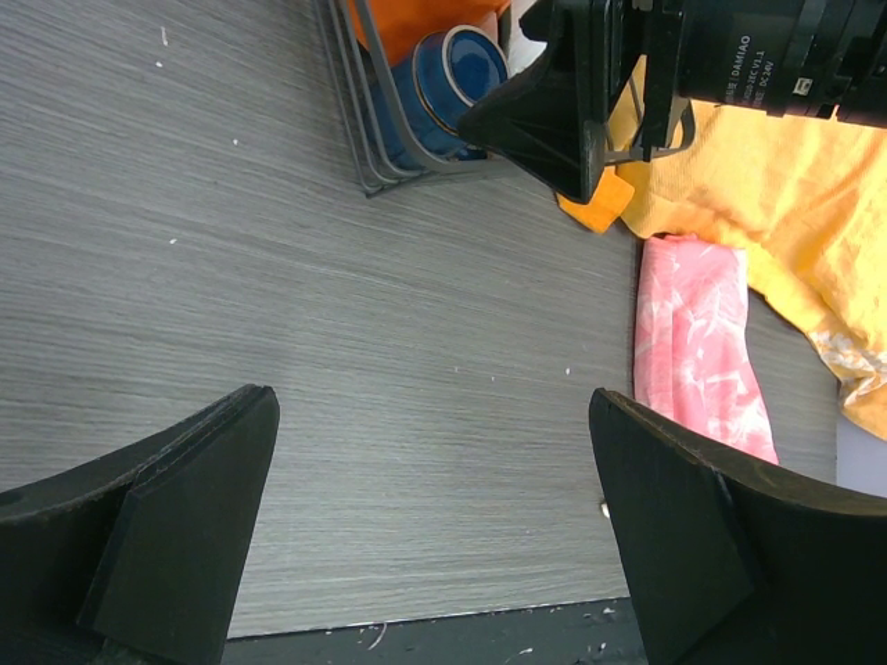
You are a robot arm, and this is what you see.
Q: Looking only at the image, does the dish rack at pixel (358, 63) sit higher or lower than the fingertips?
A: In the image, the dish rack at pixel (358, 63) appears higher than the fingertips.
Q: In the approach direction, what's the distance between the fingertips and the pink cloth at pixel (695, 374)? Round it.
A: The pink cloth at pixel (695, 374) lies ahead of the gripper tips, along the gripper axis, by 20 cm.
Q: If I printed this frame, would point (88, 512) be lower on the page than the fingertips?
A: Yes.
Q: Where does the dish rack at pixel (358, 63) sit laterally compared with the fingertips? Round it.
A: Compared with the fingertips, the dish rack at pixel (358, 63) sits off to the side by 5 cm to the left.
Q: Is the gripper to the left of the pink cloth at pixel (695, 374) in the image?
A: Yes
